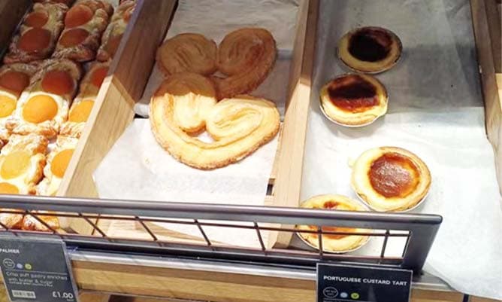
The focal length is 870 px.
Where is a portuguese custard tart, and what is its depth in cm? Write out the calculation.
Position in the image: (391, 178)
Opposite edges: (352, 172), (430, 185)
Size in the image = sqrt((430 - 352)^2 + (185 - 172)^2) = 79 px
True size ≈ 7.9 cm
Distance from the camera = focal length * true size / size in the image = 870 * 7.9 / 79 = 87.0 cm
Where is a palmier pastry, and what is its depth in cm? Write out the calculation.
Position in the image: (217, 120)
Opposite edges: (149, 110), (274, 134)
Size in the image = sqrt((274 - 149)^2 + (134 - 110)^2) = 127 px
True size ≈ 13.7 cm
Distance from the camera = focal length * true size / size in the image = 870 * 13.7 / 127 = 93.9 cm
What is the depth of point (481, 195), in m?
0.855
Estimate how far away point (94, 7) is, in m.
1.160
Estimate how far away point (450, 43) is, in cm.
99.5
